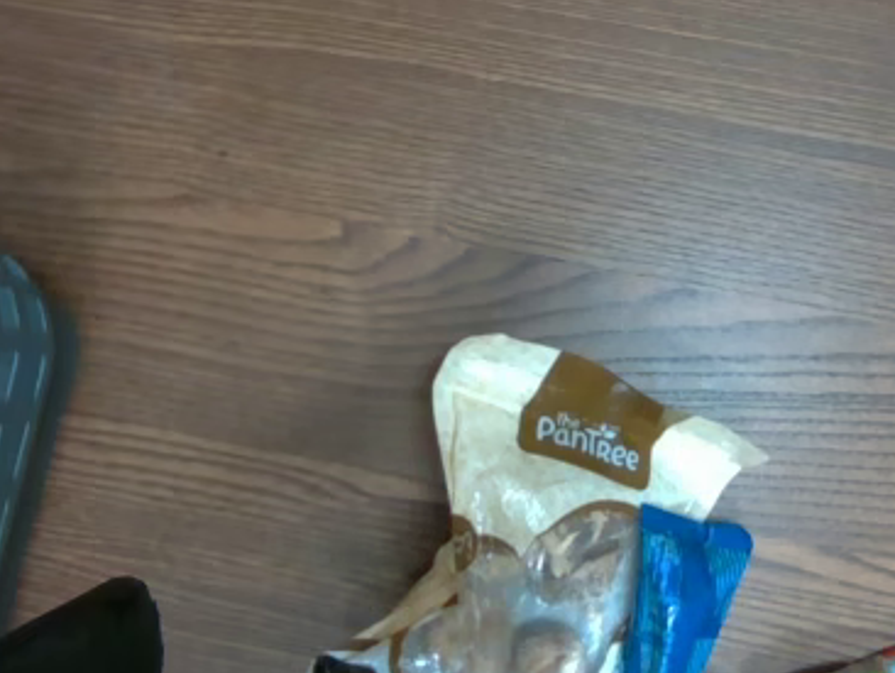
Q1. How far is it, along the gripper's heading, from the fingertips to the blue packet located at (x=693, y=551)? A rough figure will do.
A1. 23 centimetres.

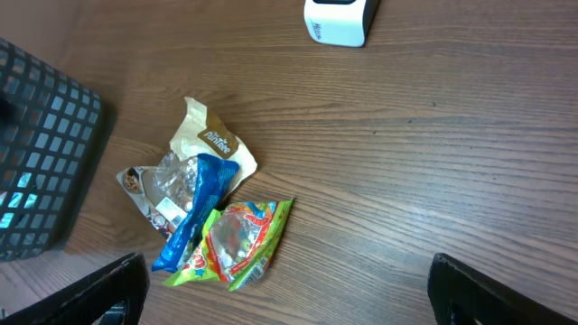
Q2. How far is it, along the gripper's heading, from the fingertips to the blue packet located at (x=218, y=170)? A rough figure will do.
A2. 33 centimetres.

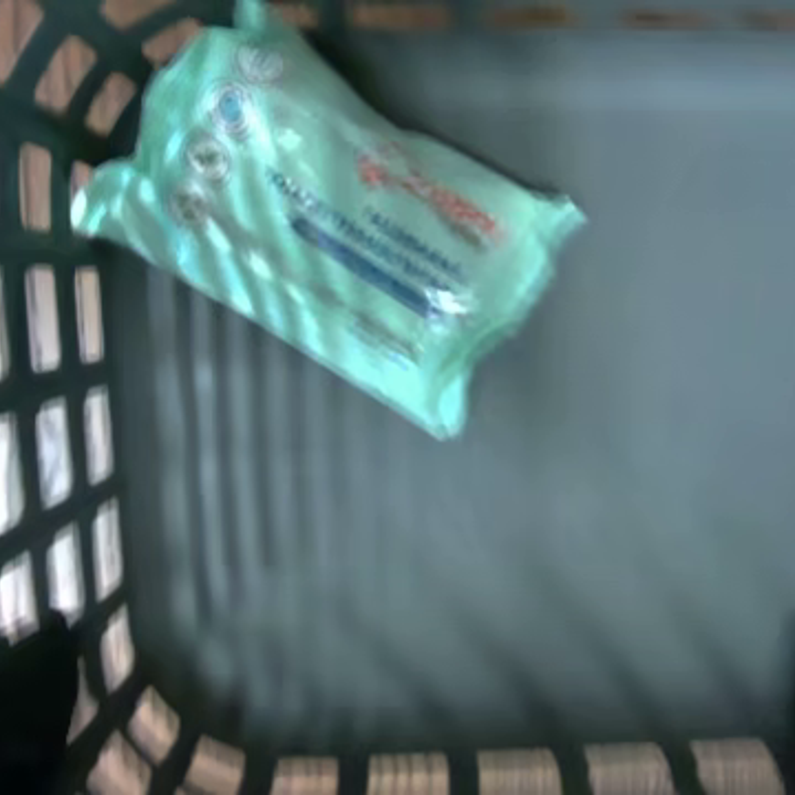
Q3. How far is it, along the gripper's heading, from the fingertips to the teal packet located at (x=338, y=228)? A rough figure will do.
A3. 13 centimetres.

